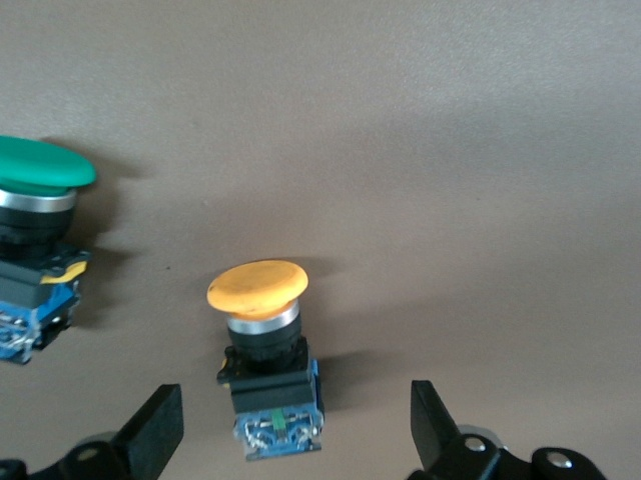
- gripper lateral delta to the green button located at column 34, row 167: left: 8.7 centimeters
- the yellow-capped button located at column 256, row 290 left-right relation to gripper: left
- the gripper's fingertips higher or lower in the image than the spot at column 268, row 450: higher
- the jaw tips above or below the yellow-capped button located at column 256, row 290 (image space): below
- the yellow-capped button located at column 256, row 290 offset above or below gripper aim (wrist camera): up: 4.7 centimeters
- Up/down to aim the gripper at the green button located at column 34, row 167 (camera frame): up
